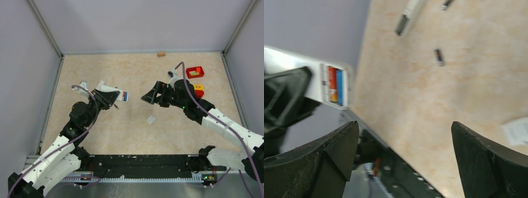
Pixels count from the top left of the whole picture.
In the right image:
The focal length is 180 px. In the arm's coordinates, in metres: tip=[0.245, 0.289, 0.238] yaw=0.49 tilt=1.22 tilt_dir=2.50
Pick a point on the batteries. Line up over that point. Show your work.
Batteries: at (335, 85)
Where the gripper would land: (506, 126)
Gap right in the picture ~ -0.083 m
Gap up in the picture ~ 0.043 m
Picture right, in the arm's axes = (cos(yaw), sin(yaw)) = (cos(0.49), sin(0.49)) = (0.882, 0.471)
Picture up, in the arm's axes = (-sin(yaw), cos(yaw)) = (-0.471, 0.882)
Move = gap right * picture right + gap up * picture up = -0.083 * (0.882, 0.471) + 0.043 * (-0.471, 0.882) = (-0.093, -0.001) m
Goal = tip + move = (0.245, 0.289) + (-0.093, -0.001) = (0.152, 0.288) m
Distance to move = sqrt((-0.093)**2 + (-0.001)**2) = 0.093 m
Lined up before the move (within 0.02 m)? 0.093 >= 0.02, so no
